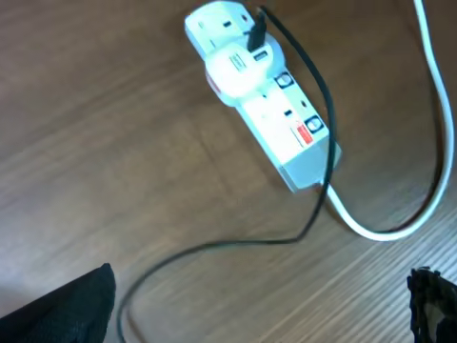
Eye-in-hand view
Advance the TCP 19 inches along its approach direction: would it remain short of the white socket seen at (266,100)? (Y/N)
N.
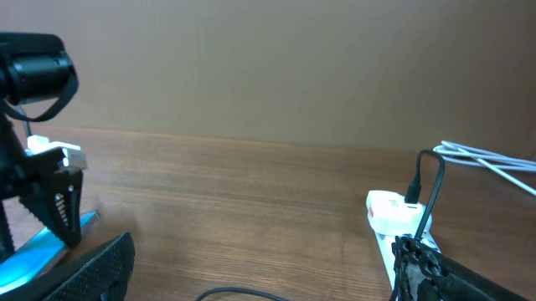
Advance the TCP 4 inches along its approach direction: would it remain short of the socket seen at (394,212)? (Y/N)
Y.
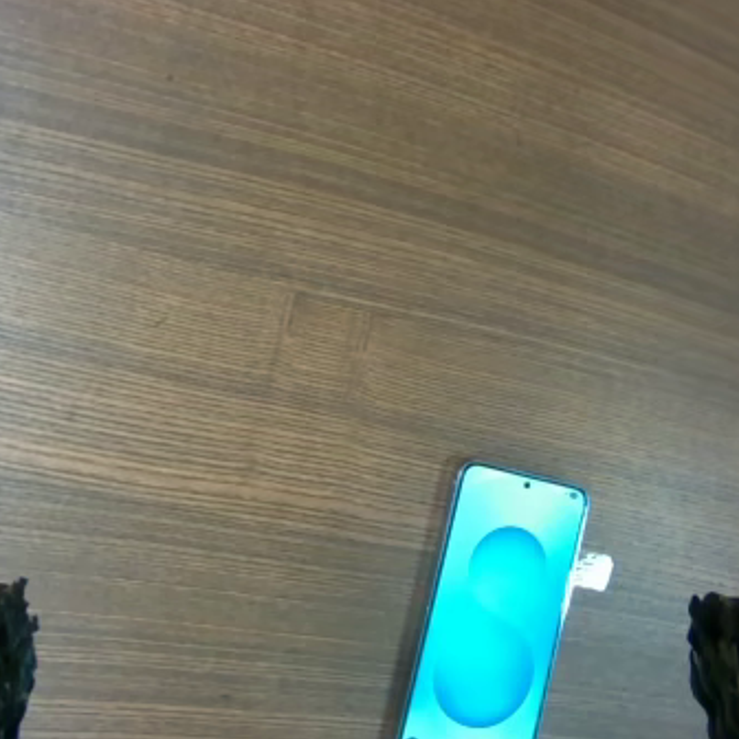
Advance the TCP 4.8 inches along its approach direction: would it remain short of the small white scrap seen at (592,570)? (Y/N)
Y.
